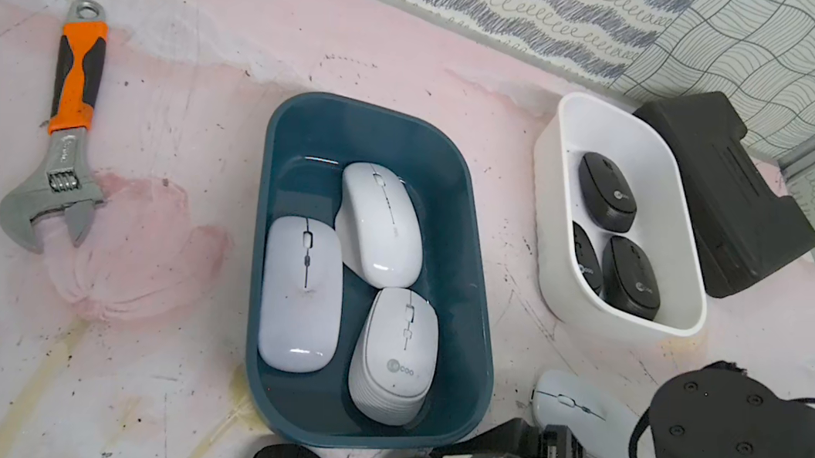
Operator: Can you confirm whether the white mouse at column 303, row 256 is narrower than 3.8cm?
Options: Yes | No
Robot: No
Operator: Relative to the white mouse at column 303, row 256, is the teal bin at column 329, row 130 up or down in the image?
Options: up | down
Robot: up
